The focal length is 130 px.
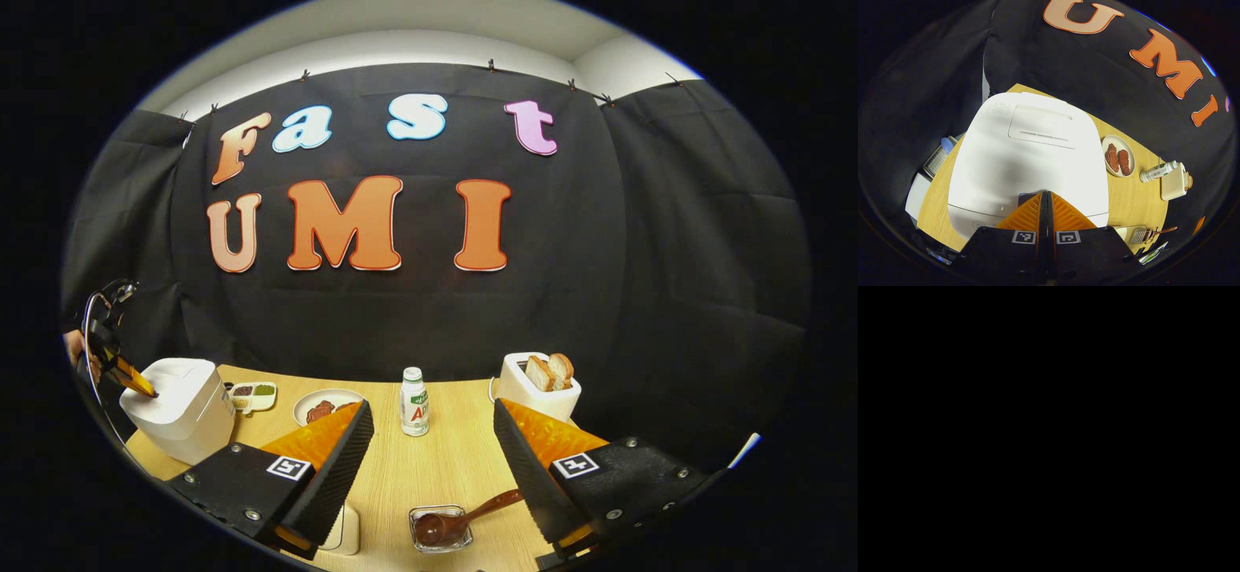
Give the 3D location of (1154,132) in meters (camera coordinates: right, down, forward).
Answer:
(0.584, -0.068, 0.522)

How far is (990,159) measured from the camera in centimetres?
15.7

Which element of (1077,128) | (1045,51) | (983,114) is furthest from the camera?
(1045,51)

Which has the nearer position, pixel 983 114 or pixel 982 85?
pixel 983 114

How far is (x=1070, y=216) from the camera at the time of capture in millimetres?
96

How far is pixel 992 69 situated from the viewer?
61.4 centimetres

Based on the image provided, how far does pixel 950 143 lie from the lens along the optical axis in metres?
0.737

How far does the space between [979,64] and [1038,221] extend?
0.841 metres

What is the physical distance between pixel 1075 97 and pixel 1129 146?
0.388m

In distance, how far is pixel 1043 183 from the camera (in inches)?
6.38

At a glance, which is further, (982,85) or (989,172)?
(982,85)

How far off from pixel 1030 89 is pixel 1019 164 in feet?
1.695

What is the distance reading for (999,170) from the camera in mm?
153

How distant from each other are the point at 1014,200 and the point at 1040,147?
0.315ft

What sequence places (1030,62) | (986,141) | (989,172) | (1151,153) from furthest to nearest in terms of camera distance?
1. (1151,153)
2. (1030,62)
3. (986,141)
4. (989,172)

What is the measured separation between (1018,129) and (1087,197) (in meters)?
0.159

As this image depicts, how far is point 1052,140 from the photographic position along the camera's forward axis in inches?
8.15

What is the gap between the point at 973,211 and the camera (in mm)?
111

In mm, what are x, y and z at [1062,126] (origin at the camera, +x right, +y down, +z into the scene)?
(25, -34, 231)

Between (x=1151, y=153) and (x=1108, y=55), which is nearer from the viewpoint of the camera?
(x=1108, y=55)

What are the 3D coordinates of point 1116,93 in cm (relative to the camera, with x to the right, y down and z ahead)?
(31.4, -25.8, 48.9)

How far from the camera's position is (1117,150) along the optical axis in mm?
502

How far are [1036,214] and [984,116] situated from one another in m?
0.183
